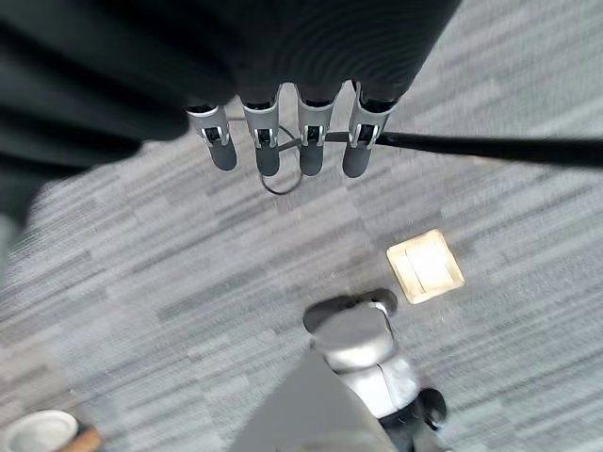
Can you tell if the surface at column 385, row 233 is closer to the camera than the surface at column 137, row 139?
no
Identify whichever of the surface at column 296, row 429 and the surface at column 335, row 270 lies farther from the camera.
the surface at column 335, row 270
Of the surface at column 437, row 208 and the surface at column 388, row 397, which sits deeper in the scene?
The surface at column 437, row 208 sits farther back.
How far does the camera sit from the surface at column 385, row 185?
It's roughly 22.5 inches from the lens.
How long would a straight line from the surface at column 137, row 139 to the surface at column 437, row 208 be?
The distance is about 22.3 inches.
